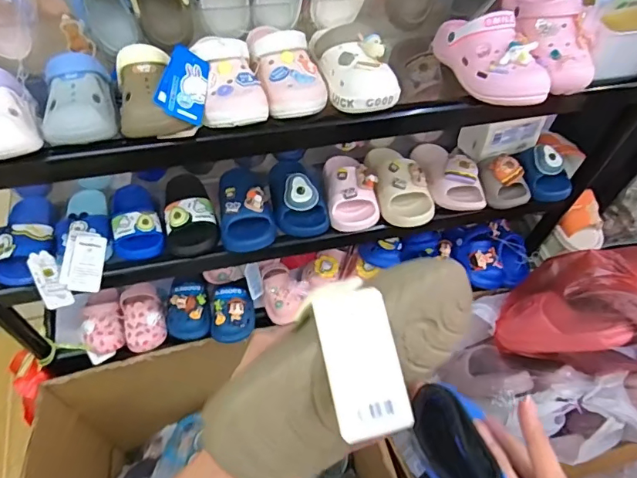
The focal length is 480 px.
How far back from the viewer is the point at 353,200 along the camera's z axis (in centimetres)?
84.5

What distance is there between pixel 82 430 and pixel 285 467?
986 mm

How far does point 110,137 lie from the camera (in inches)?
23.03

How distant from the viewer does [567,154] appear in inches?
41.99

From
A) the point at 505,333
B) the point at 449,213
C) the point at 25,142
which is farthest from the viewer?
the point at 505,333

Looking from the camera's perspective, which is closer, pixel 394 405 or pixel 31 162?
pixel 394 405

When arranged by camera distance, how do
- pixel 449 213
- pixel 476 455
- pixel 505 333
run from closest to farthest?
pixel 476 455, pixel 449 213, pixel 505 333

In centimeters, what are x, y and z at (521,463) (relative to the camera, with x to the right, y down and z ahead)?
(12.8, 14.1, 29.5)

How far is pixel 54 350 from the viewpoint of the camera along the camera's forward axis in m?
0.944

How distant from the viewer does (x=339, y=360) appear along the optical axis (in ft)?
0.934

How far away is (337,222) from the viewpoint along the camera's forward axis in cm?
84.4

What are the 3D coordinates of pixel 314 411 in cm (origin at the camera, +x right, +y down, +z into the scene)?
(-0.3, 10.9, 29.7)

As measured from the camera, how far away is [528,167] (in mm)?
919

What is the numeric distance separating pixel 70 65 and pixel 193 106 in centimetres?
15.4

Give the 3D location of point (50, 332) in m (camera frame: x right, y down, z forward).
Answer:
(-0.548, 0.192, 0.970)

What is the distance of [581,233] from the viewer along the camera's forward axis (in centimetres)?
104.8

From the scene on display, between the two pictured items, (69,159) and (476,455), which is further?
(69,159)

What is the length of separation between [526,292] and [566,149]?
0.336 m

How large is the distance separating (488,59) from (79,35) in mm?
567

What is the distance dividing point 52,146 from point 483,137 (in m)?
0.735

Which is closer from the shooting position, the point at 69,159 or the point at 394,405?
the point at 394,405

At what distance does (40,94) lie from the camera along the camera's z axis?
0.610 m

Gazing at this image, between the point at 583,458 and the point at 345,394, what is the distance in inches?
27.90
